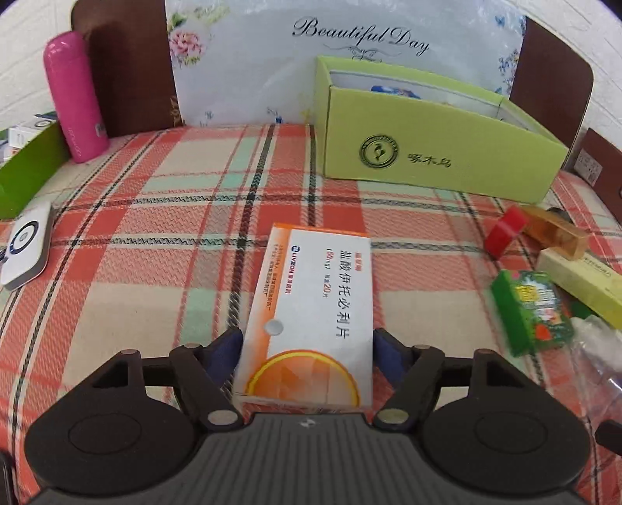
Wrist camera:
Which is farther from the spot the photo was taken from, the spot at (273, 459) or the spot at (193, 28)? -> The spot at (193, 28).
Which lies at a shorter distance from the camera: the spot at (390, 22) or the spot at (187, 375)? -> The spot at (187, 375).
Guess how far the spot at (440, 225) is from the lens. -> 229 millimetres.
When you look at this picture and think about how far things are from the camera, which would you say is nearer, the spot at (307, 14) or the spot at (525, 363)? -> The spot at (525, 363).
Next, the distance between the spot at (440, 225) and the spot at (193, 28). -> 360 millimetres.
